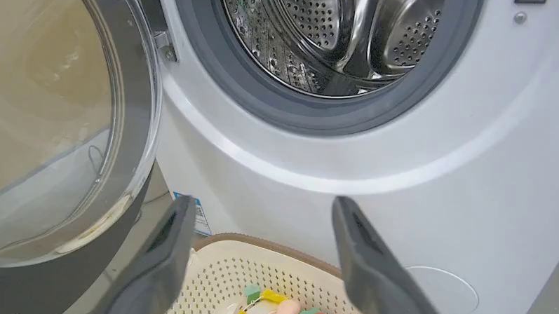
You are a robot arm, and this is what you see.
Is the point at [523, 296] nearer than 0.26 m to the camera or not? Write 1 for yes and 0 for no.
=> 0
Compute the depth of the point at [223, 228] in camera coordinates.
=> 65.5 cm.
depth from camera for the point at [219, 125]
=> 52.8 cm.
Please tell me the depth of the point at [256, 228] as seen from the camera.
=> 60.4 cm.
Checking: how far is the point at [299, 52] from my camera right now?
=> 79.9 cm.
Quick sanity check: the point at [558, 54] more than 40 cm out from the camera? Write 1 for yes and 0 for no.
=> 0
